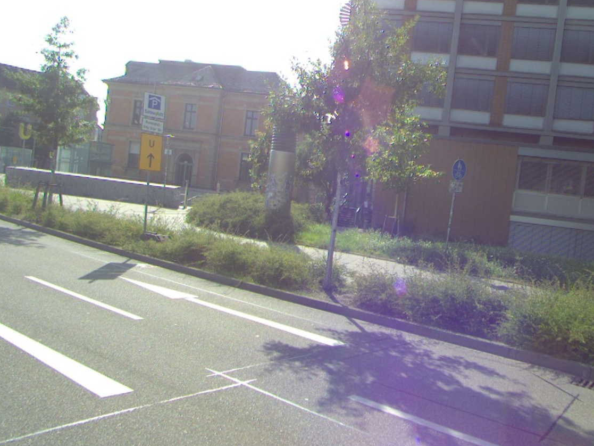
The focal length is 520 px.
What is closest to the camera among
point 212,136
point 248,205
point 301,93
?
point 301,93

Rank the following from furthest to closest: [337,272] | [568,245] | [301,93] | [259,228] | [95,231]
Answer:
1. [568,245]
2. [259,228]
3. [95,231]
4. [337,272]
5. [301,93]

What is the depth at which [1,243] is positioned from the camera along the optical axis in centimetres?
1222

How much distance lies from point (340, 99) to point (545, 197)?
1700cm

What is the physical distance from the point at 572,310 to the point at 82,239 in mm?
11569

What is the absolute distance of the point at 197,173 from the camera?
53156mm

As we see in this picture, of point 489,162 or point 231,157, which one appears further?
point 231,157

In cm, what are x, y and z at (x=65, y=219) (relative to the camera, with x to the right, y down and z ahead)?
(-629, -9, 1539)

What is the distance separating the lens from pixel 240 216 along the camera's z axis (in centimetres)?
1945

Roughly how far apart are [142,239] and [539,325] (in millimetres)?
10402

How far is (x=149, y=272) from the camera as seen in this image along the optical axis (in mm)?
10549

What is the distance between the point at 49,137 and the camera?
17.5 metres

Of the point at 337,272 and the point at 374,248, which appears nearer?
the point at 337,272

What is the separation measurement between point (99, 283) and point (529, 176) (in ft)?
64.1

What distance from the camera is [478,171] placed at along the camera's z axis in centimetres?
2304

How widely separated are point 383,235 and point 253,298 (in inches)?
458

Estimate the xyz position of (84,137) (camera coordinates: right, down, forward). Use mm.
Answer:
(-6582, -2600, 17493)

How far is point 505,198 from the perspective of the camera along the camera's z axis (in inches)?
891

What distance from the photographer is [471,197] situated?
23140 mm

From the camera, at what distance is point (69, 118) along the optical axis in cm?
1731

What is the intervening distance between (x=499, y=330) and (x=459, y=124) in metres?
30.1

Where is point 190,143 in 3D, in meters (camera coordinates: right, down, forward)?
(-10.29, -7.50, 53.29)

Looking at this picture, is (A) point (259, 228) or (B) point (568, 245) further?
(B) point (568, 245)
